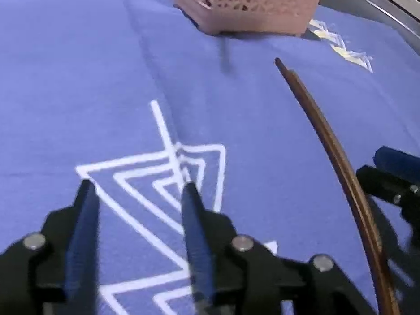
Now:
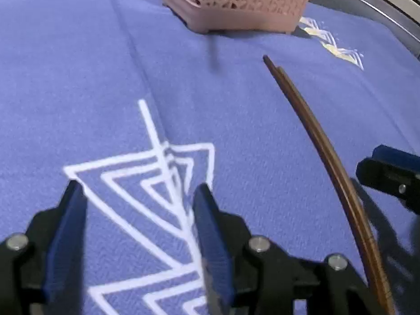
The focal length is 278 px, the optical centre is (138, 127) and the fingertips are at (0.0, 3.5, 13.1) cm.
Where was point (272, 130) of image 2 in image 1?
[284, 132]
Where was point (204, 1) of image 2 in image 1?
[215, 3]
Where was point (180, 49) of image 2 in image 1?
[192, 51]
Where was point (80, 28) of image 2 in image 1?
[93, 29]
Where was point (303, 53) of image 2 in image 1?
[313, 56]
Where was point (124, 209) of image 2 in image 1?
[136, 209]
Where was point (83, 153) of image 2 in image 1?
[97, 152]
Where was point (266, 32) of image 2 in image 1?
[277, 34]
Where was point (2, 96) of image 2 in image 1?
[16, 95]
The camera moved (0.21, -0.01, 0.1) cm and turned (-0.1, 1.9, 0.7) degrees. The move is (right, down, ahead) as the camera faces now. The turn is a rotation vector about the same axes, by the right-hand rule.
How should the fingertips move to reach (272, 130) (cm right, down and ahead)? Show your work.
In image 1: (284, 132)
Lens distortion: too large to triangulate
Estimated depth: about 17.0 cm
Right of the camera: about 9.0 cm
Down from the camera: about 0.2 cm
Offset = (right, down, depth) - fingertips = (9.0, 0.2, 17.0) - (0.0, 3.5, 13.1) = (9.0, -3.3, 3.9) cm
Would closing now pinch that exact spot? no
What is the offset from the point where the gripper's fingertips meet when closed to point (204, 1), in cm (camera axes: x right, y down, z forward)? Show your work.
In image 1: (215, 3)
Lens distortion: too large to triangulate
Estimated depth: about 22.3 cm
Right of the camera: about 5.9 cm
Down from the camera: about -11.1 cm
Offset = (right, down, depth) - fingertips = (5.9, -11.1, 22.3) - (0.0, 3.5, 13.1) = (5.9, -14.6, 9.2) cm
Would closing now pinch that exact spot? no
